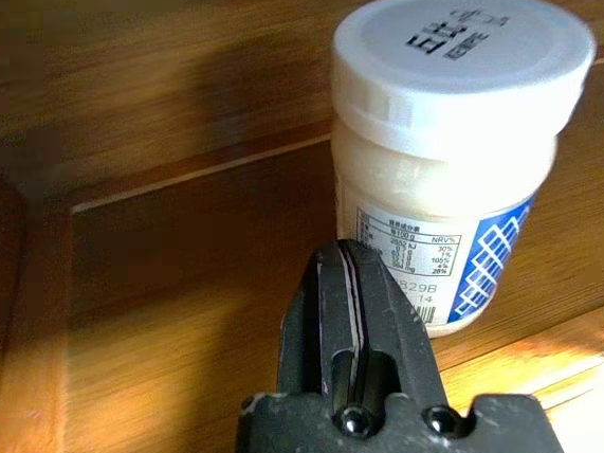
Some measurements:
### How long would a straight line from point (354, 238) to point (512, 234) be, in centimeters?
Roughly 4.4 centimeters in a straight line.

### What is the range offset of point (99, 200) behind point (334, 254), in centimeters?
About 11.6 centimeters further away.

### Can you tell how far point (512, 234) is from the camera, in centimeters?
About 11.1 centimeters from the camera.

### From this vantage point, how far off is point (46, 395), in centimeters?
14.5 centimeters, roughly.

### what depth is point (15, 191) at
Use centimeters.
20.5 centimeters from the camera.

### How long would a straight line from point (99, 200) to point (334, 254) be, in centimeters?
Around 16.0 centimeters.

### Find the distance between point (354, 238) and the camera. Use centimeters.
About 10.8 centimeters.

